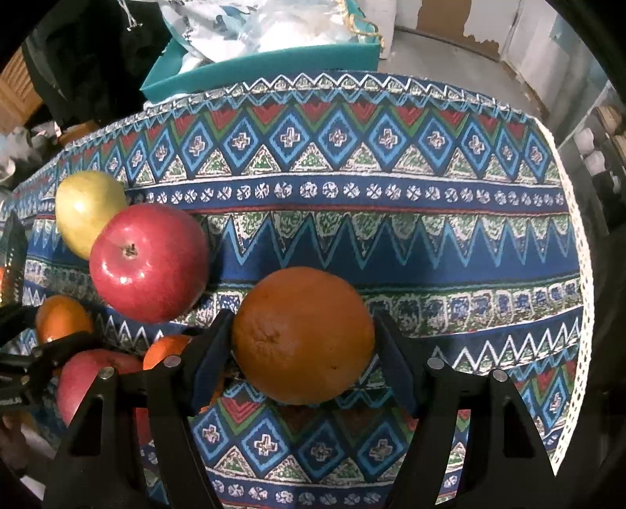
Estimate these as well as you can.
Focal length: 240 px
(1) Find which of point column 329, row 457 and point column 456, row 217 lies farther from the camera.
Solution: point column 456, row 217
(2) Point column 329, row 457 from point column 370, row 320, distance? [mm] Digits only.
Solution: 95
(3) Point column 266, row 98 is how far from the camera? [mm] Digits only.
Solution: 158
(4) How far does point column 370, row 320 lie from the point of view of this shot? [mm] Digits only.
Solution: 99
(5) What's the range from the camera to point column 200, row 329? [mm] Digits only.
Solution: 140
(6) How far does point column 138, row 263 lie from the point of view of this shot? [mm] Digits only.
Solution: 95
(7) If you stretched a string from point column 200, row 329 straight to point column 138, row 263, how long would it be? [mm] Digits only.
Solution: 64
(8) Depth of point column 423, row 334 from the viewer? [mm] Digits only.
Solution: 123
